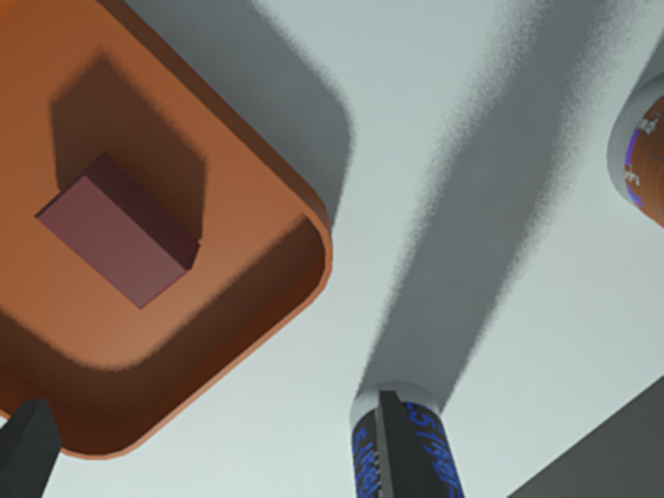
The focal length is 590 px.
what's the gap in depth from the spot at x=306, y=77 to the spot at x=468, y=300 By about 4 centimeters.
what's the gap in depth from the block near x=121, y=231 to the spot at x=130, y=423 By about 6 centimeters.
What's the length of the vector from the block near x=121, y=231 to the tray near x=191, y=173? I get 4 centimeters.
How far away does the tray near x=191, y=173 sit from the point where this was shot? The depth is 23 centimeters.
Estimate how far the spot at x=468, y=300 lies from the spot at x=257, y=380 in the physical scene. I'd say 10 centimeters.
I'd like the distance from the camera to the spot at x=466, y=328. Looks like 27 centimeters.
